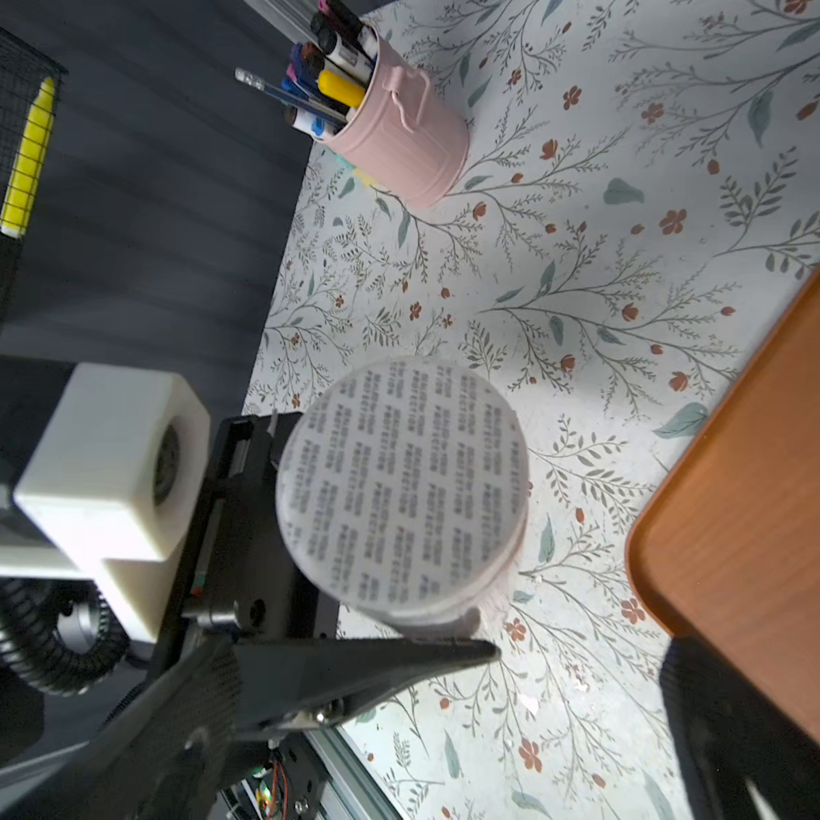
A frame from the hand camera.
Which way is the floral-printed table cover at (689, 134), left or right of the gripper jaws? Right.
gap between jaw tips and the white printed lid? 3.8 centimetres.
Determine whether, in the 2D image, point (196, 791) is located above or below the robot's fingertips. Below.
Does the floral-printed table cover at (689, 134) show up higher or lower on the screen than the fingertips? Higher.
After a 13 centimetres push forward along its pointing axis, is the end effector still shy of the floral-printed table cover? Yes.
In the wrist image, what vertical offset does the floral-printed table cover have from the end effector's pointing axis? 10.0 centimetres up.
